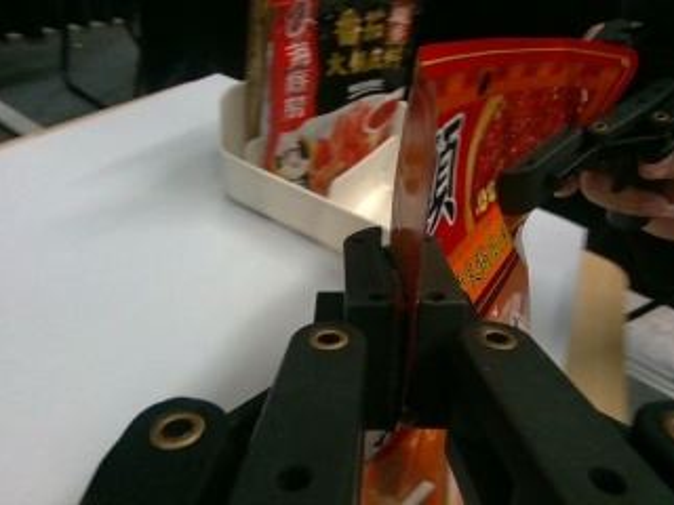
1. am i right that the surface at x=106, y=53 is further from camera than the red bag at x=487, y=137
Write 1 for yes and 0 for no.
1
